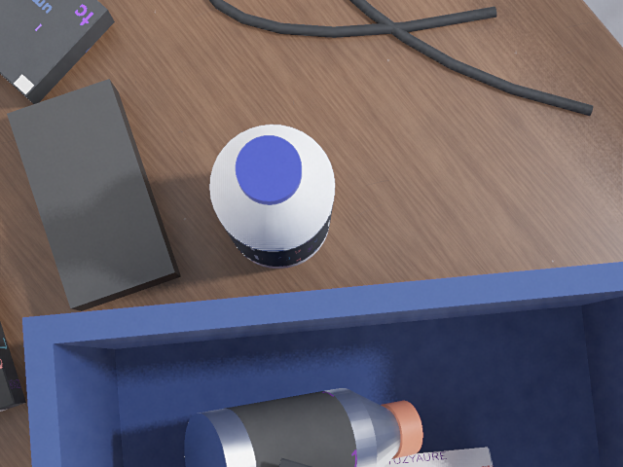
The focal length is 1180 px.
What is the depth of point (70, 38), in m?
0.685
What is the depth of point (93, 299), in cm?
66.2
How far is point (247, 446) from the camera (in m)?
0.576
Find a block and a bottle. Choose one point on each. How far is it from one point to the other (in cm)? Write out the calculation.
Block: pixel (93, 196), depth ≈ 66.9 cm
Bottle: pixel (274, 195), depth ≈ 52.6 cm
Gap across the image ≈ 10.7 cm
Depth gap = 66.9 - 52.6 = 14.3 cm
Total distance = √(gap across the image² + depth gap²) = √(10.7² + 14.3²) = 17.9 cm
